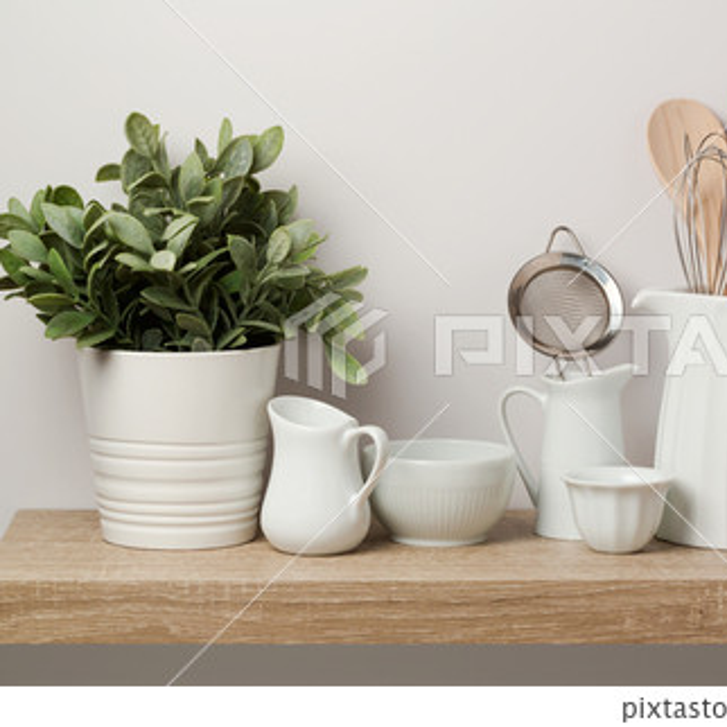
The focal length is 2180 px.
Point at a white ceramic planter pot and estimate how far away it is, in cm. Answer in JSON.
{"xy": [179, 443], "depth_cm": 146.1}
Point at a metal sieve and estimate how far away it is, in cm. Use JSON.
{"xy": [565, 303], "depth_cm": 157.1}
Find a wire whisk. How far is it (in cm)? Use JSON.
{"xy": [703, 217], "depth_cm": 155.7}
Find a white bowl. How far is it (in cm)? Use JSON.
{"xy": [443, 491], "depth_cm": 147.2}
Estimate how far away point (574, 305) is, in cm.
157.2
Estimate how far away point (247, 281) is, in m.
1.47
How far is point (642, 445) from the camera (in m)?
1.61
